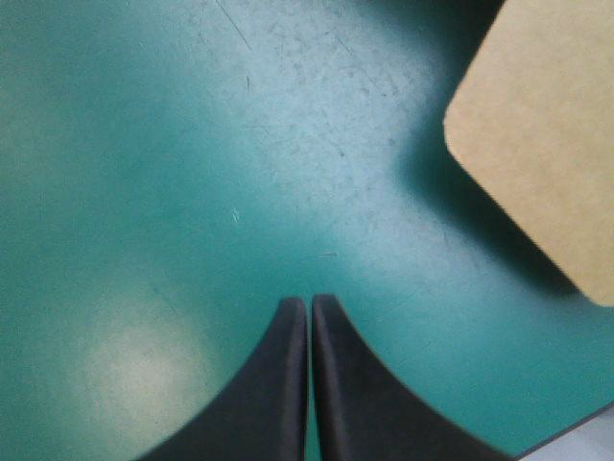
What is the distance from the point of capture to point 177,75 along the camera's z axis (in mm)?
249

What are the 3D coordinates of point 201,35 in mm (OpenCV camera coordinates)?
(-53, -90, 250)

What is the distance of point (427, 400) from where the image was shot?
0.234 m

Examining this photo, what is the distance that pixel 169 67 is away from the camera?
25.0 cm

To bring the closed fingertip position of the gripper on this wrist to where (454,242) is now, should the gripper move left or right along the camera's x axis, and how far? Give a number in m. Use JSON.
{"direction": "right", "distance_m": 0.074}

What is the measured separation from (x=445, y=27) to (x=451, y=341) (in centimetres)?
15.9

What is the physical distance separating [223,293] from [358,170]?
0.093m

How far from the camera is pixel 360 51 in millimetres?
247

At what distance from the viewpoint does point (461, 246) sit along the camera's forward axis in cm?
23.9

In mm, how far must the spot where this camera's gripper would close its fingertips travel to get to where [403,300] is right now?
128

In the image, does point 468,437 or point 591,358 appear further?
point 591,358

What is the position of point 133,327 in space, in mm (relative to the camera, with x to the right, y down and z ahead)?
(-86, 61, 242)

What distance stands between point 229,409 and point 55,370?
8.33 inches

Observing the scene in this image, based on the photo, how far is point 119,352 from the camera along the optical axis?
24.1 cm

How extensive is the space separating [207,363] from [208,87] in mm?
141

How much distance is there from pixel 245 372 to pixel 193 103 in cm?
19.1

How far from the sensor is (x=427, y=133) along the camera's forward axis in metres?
0.243

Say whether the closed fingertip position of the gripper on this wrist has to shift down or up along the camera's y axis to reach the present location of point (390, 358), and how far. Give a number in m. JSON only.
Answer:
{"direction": "down", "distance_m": 0.044}

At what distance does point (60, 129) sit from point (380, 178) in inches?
6.61

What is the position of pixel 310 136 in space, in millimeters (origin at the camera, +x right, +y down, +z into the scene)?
(4, -36, 245)

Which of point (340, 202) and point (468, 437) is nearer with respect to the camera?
point (468, 437)

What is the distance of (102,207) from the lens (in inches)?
9.70

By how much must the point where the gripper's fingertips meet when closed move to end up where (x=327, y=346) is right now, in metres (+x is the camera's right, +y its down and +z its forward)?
(0.003, -0.005, -0.029)

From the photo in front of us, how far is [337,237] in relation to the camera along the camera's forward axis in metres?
0.241

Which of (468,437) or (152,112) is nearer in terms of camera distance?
(468,437)
